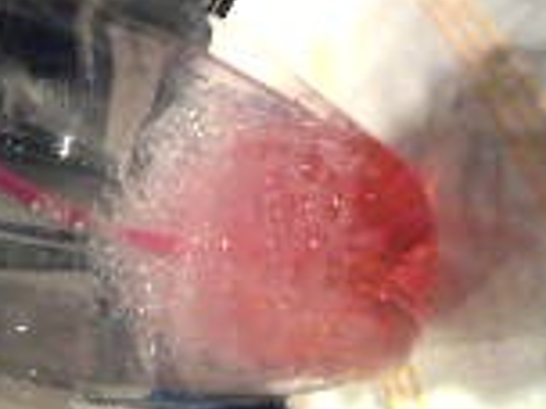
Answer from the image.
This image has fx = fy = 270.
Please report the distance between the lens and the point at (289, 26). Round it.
19 cm
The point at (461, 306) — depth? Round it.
6 cm
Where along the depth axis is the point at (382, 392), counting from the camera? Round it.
7 cm
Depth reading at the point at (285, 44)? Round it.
19 cm
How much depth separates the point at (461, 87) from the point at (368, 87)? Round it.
4 cm
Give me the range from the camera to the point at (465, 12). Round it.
6 cm
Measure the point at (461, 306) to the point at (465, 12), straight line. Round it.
10 cm
